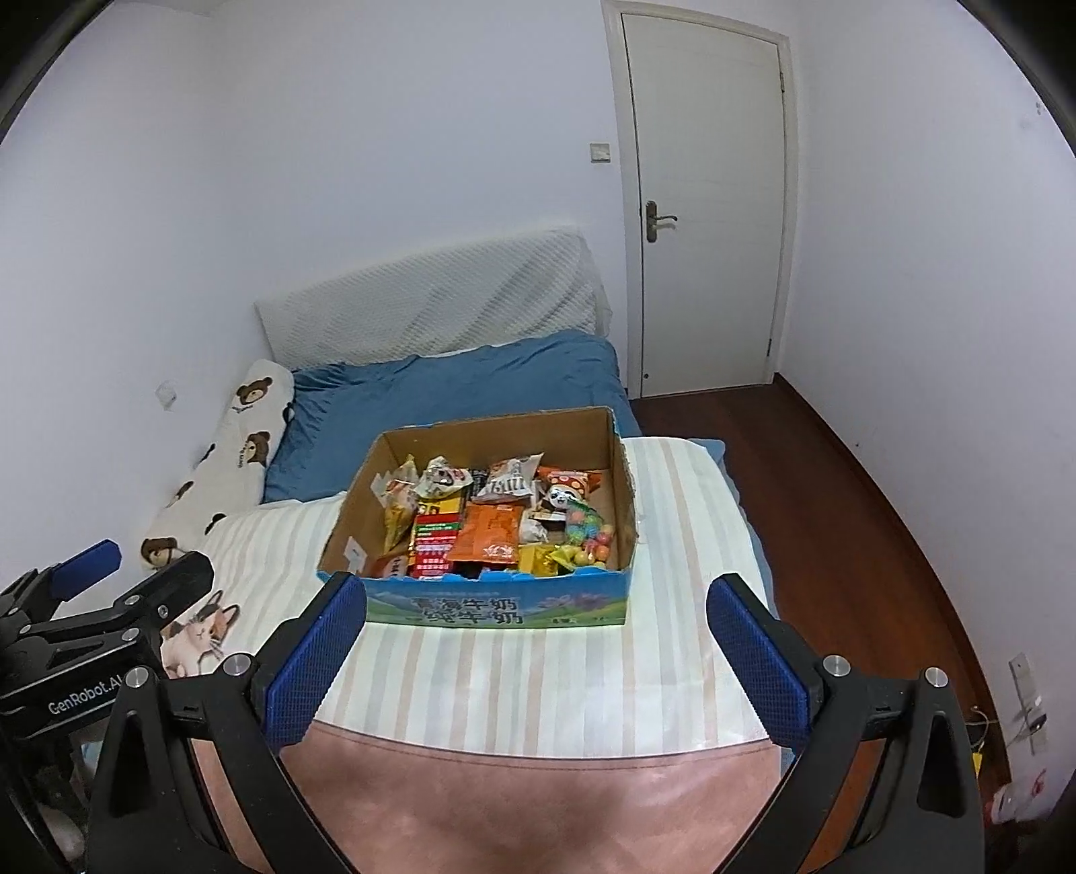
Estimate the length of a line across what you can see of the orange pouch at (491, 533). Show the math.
True span ≈ 6.7 cm
Edges: (460, 531), (518, 536)
Span in the image = sqrt((518 - 460)^2 + (536 - 531)^2) = 58 px
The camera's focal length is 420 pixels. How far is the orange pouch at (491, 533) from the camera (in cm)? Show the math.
Depth = focal length * true span / span in the image = 420 * 6.7 / 58 = 48.5 cm
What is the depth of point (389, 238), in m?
1.488
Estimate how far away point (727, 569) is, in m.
0.422
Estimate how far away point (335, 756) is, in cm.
33.4
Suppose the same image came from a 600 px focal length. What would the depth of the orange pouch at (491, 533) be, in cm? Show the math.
Depth = focal length * true span / span in the image = 600 * 6.7 / 58 = 69.3 cm
